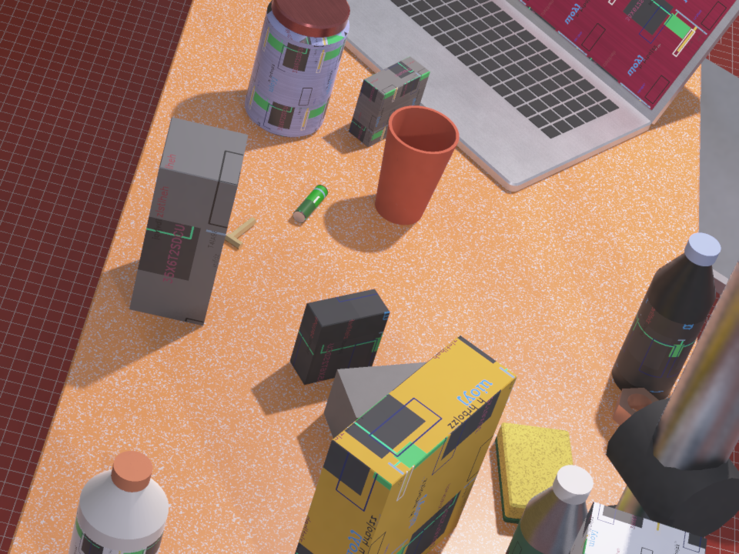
Query: Checking: how far is the box at [386, 98] from my camera right now? Reply in plain English.
Result: Close to 6.9 feet.
Query: In the actual world, the box at [386, 98] is how far from the cup at [413, 161]? Reply in plain English.
Result: Best guess: 0.4 feet.
Query: How long would a straight line from the sponge at [528, 464] to the battery at [310, 203] be? Reply in plain English.
Result: I'd say 1.2 feet.
